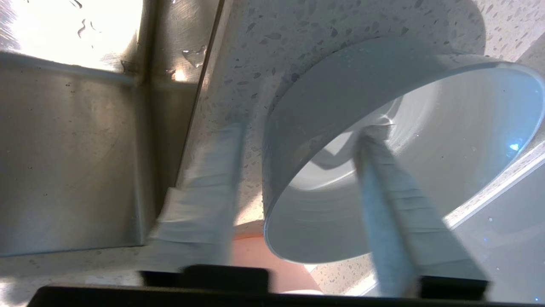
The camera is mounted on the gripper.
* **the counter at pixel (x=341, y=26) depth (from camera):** 114 millimeters
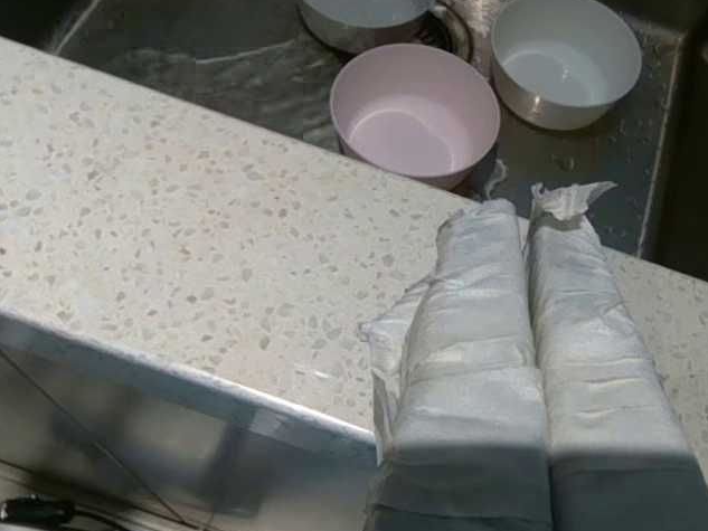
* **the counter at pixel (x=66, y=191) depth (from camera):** 259 millimeters
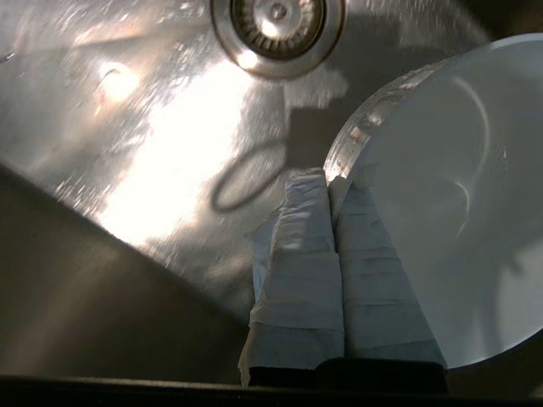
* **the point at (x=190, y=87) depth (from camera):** 342 millimeters
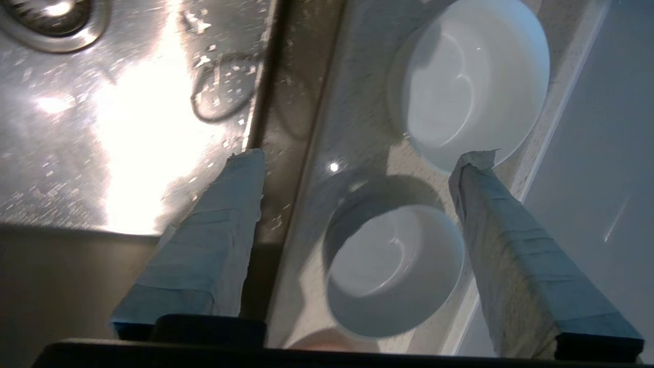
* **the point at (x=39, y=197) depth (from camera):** 389 millimeters
